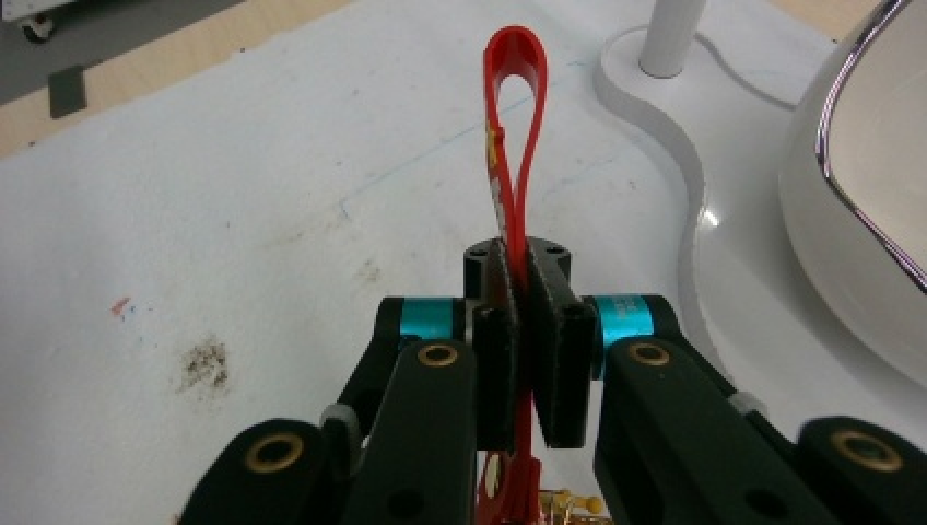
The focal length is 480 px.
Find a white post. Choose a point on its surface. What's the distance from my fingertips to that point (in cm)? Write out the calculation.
Where the fingertips would meet: at (500, 289), depth ~ 11.2 cm
White post: at (667, 49), depth ~ 21.2 cm
Forward = object depth - fingertip depth = 21.2 - 11.2 = 10.0 cm
Right of the fingertips ~ 8.3 cm
Down from the fingertips ~ -10.2 cm
Distance = sqrt(forward**2 + right**2 + down**2) = sqrt(10.0**2 + 8.3**2 + (-10.2)**2) = 16.5 cm
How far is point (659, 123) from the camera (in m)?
0.215
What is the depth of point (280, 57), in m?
0.276
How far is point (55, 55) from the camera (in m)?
1.355
